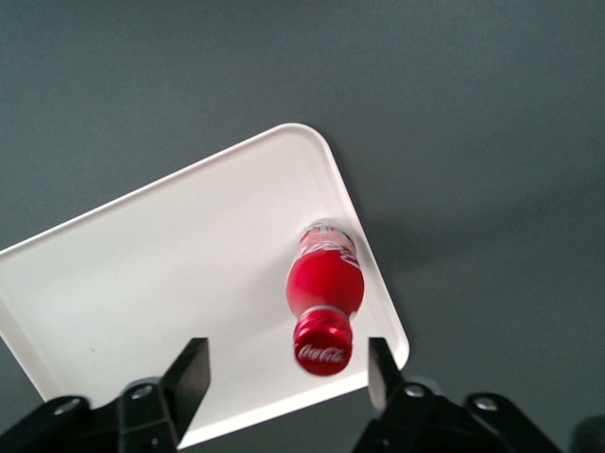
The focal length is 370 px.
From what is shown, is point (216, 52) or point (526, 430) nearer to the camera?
point (526, 430)

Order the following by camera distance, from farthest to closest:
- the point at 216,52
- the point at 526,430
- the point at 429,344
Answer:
the point at 429,344 > the point at 216,52 > the point at 526,430

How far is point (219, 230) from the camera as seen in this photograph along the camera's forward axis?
337mm

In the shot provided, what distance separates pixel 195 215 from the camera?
0.334 metres

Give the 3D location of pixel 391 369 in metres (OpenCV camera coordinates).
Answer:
(0.027, 0.046, 0.117)

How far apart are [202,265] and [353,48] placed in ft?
0.770

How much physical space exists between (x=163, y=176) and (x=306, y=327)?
9.08 inches

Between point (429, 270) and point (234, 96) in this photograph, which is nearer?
point (234, 96)

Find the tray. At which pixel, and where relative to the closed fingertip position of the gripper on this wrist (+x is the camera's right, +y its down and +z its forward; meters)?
(170,284), offset (-0.121, 0.002, 0.194)

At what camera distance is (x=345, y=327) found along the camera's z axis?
16.3 cm

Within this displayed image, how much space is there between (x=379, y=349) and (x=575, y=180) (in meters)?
0.300

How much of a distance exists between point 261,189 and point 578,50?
290 mm

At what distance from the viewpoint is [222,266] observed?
1.128 feet

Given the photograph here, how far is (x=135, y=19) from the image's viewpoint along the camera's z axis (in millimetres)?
301

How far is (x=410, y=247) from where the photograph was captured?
338 mm

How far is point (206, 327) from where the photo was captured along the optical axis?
358mm

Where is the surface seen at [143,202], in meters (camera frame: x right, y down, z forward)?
(-0.150, -0.023, 0.333)

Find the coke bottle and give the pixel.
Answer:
[324, 300]

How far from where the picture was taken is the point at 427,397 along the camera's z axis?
0.319 feet
